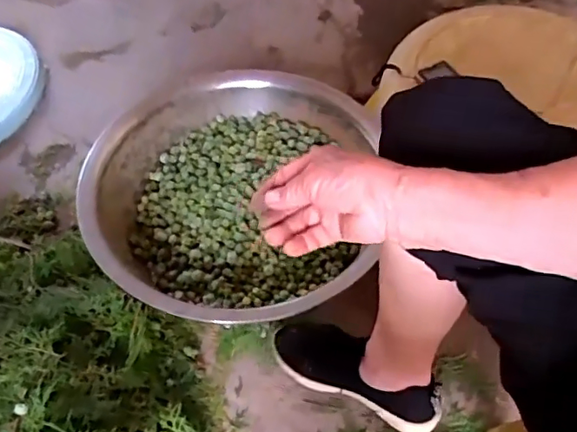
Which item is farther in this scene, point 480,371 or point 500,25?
point 500,25

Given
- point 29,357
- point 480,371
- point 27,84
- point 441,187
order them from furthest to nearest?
point 27,84, point 480,371, point 29,357, point 441,187

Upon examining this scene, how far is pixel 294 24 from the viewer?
124.7 cm

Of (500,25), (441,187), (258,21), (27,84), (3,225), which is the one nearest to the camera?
(441,187)

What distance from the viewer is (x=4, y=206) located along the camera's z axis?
3.224 ft

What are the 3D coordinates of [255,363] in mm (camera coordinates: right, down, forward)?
(-47, 215, 808)

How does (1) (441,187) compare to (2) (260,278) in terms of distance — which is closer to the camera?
(1) (441,187)

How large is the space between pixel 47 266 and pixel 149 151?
260mm

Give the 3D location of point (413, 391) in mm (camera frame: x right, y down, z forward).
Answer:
(153, 216, 683)

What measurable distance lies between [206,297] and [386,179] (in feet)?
1.606

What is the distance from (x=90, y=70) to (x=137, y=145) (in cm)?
42.9

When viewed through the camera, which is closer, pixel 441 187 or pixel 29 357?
pixel 441 187

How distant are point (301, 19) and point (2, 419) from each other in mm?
996

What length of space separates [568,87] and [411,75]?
22.5 centimetres

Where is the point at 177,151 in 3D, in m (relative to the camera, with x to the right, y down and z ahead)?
(-0.192, -0.112, 0.961)

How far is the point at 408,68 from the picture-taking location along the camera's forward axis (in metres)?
0.848

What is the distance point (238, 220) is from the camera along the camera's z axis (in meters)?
0.843

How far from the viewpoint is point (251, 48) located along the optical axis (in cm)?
123.9

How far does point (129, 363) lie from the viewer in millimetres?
686

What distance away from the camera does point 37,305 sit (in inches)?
28.32

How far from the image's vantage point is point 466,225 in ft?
1.204

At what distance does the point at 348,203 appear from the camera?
0.398m

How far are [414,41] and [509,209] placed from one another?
0.583 m
